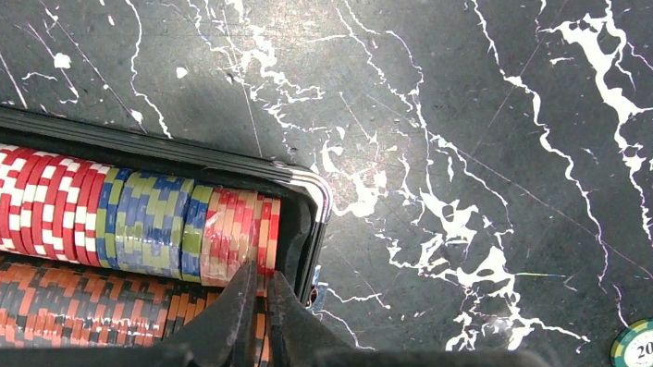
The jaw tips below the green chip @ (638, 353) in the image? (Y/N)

N

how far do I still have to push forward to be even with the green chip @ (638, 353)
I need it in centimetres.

1.2

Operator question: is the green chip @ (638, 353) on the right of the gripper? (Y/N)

Y

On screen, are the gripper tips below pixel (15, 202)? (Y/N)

Y

